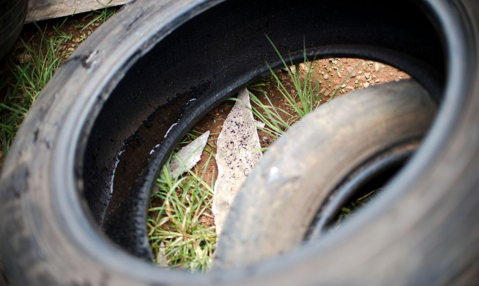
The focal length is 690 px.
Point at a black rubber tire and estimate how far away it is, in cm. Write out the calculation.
Position in the image: (318, 167)
Opposite edges: (214, 256), (417, 83)
Size in the image = √((417 - 214)² + (256 - 83)²) = 267 px
Physical size ≈ 35.2 cm
Depth = focal length · physical size / size in the image = 690 · 35.2 / 267 = 91.0 cm
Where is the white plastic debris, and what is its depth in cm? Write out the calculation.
Position in the image: (233, 156)
Opposite edges: (218, 235), (245, 88)
Size in the image = √((245 - 218)² + (235 - 88)²) = 149 px
Physical size ≈ 24.5 cm
Depth = focal length · physical size / size in the image = 690 · 24.5 / 149 = 113.5 cm
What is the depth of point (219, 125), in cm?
117.1
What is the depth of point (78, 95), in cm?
89.6
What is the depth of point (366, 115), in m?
0.92
